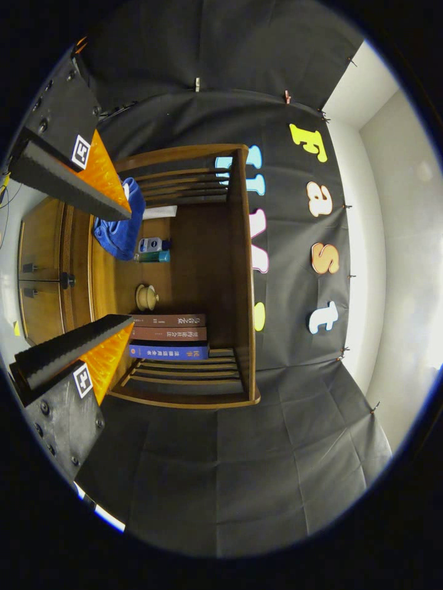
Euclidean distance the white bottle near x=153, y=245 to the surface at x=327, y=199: 1368mm
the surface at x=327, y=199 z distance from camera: 1149mm
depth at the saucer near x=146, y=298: 602mm
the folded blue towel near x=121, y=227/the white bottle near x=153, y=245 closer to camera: the folded blue towel
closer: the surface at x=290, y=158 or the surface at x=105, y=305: the surface at x=105, y=305
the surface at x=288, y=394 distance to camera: 1096mm
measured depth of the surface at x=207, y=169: 437mm
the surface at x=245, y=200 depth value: 358mm
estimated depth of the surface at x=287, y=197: 1100mm
